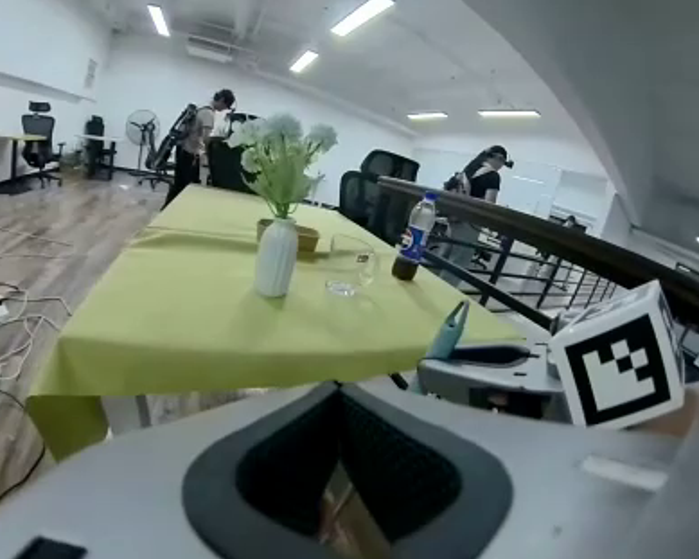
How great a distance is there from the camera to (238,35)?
3.747 meters

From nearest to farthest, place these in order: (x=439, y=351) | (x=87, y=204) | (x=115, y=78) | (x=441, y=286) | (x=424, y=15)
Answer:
(x=439, y=351) < (x=441, y=286) < (x=87, y=204) < (x=424, y=15) < (x=115, y=78)

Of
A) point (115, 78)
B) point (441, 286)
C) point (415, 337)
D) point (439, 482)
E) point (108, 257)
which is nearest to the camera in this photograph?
point (439, 482)

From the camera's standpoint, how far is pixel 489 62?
128.60 inches

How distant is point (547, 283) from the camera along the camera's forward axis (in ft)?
8.926

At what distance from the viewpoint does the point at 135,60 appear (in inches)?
129.40

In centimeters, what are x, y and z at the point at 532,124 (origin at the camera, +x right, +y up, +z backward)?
(383.1, 305.8, -449.3)

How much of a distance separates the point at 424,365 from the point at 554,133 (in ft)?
20.724

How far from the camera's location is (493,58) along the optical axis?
314.8 cm

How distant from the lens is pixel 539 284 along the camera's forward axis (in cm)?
285.8

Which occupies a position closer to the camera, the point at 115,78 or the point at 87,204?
the point at 87,204

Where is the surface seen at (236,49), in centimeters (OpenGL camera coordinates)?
(-220.5, 454.0, -398.6)

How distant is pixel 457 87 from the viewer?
4515 millimetres

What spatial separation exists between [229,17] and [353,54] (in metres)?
2.414

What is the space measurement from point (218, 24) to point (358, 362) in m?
6.187

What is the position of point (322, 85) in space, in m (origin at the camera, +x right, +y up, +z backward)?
(-0.553, 4.322, -5.130)

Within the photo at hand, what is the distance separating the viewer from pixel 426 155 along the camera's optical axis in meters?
5.828

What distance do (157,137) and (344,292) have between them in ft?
18.968

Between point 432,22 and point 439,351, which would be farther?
point 432,22

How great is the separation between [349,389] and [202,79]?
6326 millimetres

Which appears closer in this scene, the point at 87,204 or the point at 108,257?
the point at 108,257

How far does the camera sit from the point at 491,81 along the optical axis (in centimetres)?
386.2

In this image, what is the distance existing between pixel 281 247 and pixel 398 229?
0.889 meters
